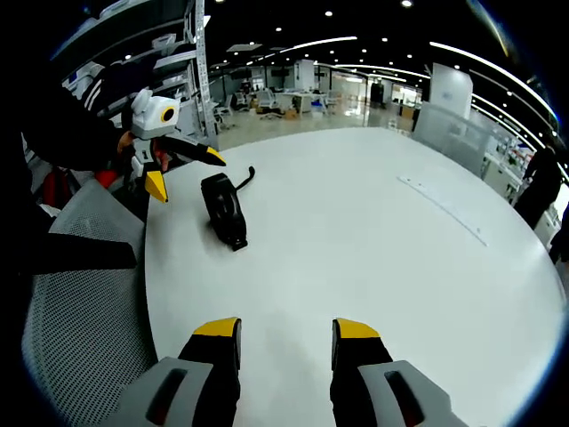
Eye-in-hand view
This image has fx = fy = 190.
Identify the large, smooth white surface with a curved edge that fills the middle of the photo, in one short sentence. It is a white tabletop.
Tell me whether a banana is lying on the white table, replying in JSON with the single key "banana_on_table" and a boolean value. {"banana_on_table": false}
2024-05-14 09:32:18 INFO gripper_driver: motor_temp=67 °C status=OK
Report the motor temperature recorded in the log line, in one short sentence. The motor temperature recorded is 67 °C.
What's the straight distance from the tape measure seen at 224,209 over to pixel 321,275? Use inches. 6.2 inches
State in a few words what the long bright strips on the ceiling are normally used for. Lighting the room.
